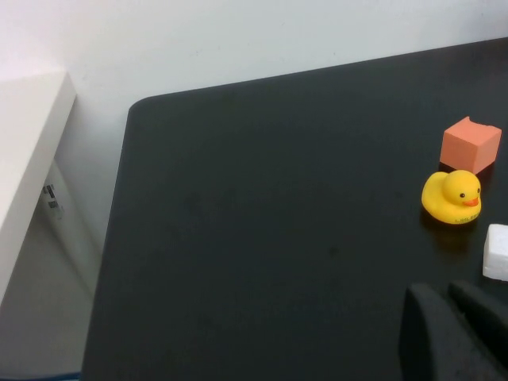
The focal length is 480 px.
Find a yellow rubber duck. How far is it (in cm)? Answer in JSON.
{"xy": [450, 194], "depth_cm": 41.4}
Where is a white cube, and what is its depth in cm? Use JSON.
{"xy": [494, 234], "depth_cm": 37.7}
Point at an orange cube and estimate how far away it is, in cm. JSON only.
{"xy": [470, 146], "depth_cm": 45.9}
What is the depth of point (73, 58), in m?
0.650
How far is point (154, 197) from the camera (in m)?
0.511
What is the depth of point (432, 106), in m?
0.580
